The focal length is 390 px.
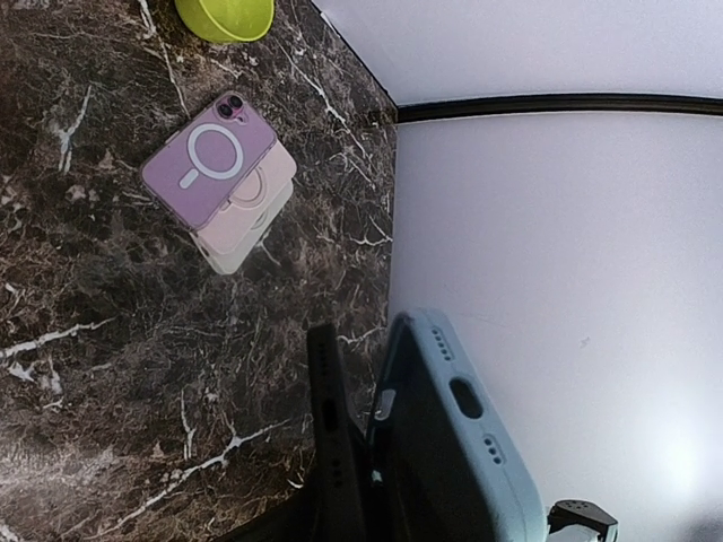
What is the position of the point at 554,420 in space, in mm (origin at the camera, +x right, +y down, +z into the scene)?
(391, 287, 646)

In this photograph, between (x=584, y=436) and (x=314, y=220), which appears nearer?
(x=314, y=220)

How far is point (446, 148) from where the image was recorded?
2.703ft

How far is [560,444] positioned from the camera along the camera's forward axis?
2.069 ft

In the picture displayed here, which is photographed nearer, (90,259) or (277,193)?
(90,259)

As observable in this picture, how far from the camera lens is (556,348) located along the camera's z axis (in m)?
0.67

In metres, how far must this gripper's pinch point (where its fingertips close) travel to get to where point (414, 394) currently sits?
0.03

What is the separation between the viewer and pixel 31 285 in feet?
0.64

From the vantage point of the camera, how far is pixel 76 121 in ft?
0.71

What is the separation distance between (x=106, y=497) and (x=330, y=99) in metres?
0.56

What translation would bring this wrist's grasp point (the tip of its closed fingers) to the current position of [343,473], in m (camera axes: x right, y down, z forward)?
(-0.004, -0.013, -0.021)

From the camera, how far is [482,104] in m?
0.77

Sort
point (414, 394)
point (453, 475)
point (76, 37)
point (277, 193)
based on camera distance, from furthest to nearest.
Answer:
point (277, 193), point (76, 37), point (414, 394), point (453, 475)

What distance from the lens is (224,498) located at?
352 millimetres

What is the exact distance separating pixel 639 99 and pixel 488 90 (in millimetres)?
345

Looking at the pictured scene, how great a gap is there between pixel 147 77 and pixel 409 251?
0.65 metres

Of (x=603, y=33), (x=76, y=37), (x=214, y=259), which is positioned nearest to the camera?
(x=76, y=37)

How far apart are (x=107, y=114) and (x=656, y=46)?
2.678 ft

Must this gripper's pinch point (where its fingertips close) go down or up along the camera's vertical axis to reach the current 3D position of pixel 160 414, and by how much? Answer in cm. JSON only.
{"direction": "down", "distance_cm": 6.9}

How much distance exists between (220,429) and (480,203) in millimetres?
654

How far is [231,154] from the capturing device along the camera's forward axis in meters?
0.33

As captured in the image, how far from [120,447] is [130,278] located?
0.453 ft

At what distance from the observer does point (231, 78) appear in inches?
14.01

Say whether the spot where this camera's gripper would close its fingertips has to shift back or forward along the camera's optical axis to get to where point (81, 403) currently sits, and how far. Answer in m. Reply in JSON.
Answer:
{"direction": "forward", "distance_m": 0.134}

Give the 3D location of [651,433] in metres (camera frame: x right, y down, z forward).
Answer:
(0.578, 0.310, 0.549)

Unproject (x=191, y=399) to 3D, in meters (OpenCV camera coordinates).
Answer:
(-0.149, 0.117, 0.325)

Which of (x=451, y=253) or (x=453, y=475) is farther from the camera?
(x=451, y=253)
